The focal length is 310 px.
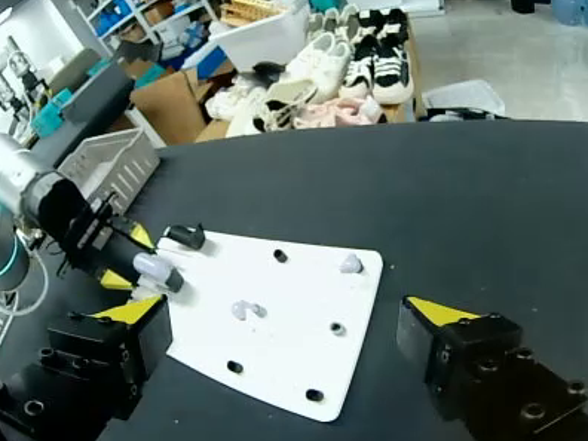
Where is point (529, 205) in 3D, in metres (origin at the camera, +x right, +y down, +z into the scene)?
(0.230, -0.007, 0.244)

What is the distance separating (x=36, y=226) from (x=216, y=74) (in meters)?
1.93

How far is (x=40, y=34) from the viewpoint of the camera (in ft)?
9.29

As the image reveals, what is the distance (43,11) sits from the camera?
273.2 centimetres

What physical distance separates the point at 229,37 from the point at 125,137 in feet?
2.61

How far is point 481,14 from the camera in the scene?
1826 millimetres

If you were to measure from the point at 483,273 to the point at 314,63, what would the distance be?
869 mm

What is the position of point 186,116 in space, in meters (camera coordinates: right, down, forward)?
(-0.586, -0.557, 1.563)

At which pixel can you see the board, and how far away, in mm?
(272,325), 280 mm

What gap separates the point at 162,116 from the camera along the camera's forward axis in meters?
1.59

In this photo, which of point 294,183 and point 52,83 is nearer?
point 294,183

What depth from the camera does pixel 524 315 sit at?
0.20 metres

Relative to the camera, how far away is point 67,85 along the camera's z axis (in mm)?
2583

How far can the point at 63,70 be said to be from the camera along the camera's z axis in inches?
103.87

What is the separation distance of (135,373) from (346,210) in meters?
0.28

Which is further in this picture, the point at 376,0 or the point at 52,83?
the point at 52,83

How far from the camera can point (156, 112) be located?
1.58 meters

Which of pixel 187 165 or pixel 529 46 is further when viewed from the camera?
pixel 529 46
